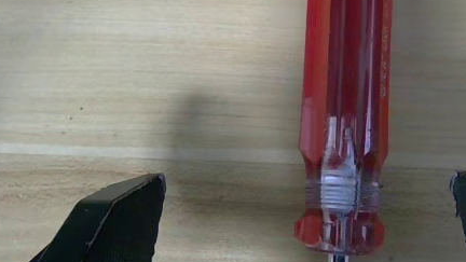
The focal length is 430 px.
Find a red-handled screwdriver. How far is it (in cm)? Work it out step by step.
Position in the image: (346, 83)
Opposite edges: (304, 163), (381, 166)
Size in pixels = sqrt((381 - 304)**2 + (166 - 163)**2) = 77 px
Actual size ~ 1.9 cm
Distance = focal length * actual size / size in pixels = 430 * 1.9 / 77 = 10.6 cm
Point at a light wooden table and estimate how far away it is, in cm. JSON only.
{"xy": [88, 51], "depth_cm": 12.6}
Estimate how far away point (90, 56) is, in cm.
12.6
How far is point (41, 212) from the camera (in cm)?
12.0
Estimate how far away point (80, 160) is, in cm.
12.2
